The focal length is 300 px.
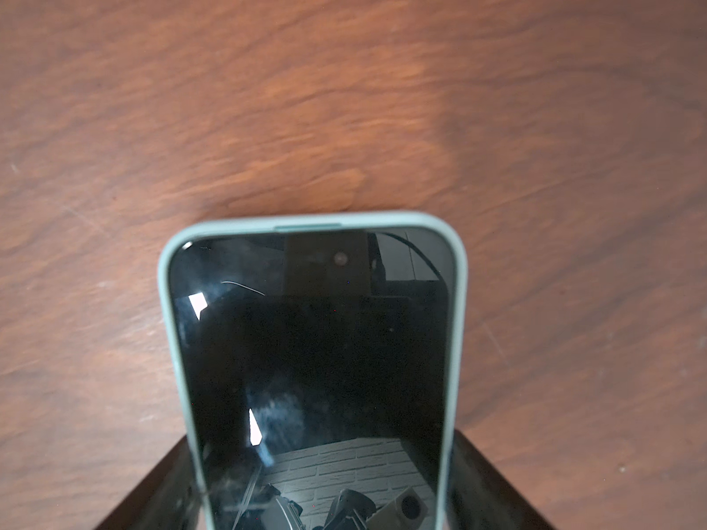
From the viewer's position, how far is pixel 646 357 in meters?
0.112

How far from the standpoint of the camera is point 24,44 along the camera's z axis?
0.060 meters

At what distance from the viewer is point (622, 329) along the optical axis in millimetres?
107

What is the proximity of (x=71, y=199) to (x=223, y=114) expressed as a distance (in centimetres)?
4.4

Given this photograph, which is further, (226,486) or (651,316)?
(651,316)

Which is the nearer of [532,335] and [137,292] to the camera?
[137,292]

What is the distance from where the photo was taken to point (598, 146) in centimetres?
8.9

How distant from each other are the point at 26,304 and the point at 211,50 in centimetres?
8.0

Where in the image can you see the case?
(455, 366)

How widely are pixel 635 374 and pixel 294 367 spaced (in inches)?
4.74

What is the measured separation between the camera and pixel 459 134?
82 millimetres

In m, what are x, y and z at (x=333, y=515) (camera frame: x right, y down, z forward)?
(-0.006, 0.065, 0.081)

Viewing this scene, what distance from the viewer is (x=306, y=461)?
0.078 m

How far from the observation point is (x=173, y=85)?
6.7cm

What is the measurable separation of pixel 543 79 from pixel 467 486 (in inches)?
3.89

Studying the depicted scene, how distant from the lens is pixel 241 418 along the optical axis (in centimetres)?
7.5

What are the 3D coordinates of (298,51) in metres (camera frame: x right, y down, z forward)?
(-0.013, -0.047, 0.070)
